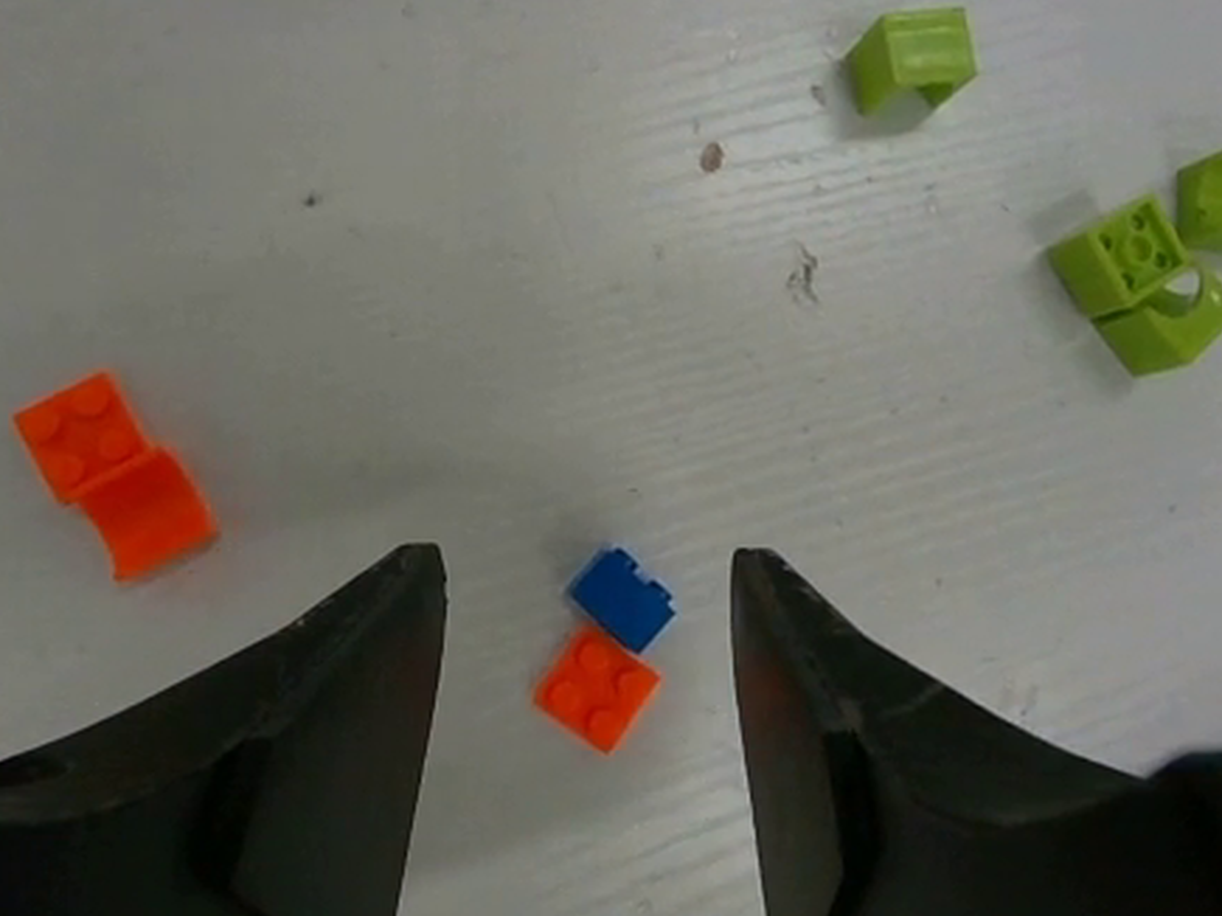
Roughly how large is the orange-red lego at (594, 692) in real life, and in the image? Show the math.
Actual size ≈ 1.5 cm
Edge pixels: (570, 727), (623, 651)
Apparent size = √((623 − 570)² + (727 − 651)²) = 93 px
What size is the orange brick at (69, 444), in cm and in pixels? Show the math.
Actual size ≈ 1.6 cm
Edge pixels: (38, 462), (128, 411)
Apparent size = √((128 − 38)² + (462 − 411)²) = 103 px
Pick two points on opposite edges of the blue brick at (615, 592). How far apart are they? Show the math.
Actual size ≈ 1.6 cm
Edge pixels: (588, 567), (658, 632)
Apparent size = √((658 − 588)² + (632 − 567)²) = 96 px
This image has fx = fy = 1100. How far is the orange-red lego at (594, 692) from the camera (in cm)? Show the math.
Depth = focal length × actual size / apparent size = 1100 × 1.5 / 93 = 17.7 cm
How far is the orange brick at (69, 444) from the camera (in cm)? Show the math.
Depth = focal length × actual size / apparent size = 1100 × 1.6 / 103 = 17.1 cm
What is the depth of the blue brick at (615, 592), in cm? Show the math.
Depth = focal length × actual size / apparent size = 1100 × 1.6 / 96 = 18.3 cm
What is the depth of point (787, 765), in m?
0.10
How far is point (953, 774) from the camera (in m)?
0.07
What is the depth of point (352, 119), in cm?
18.8
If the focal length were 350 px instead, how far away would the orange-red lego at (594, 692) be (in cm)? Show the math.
Depth = focal length × actual size / apparent size = 350 × 1.5 / 93 = 5.6 cm
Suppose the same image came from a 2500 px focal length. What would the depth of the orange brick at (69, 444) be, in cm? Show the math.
Depth = focal length × actual size / apparent size = 2500 × 1.6 / 103 = 38.8 cm
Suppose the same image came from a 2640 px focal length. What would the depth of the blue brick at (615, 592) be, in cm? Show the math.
Depth = focal length × actual size / apparent size = 2640 × 1.6 / 96 = 44.0 cm
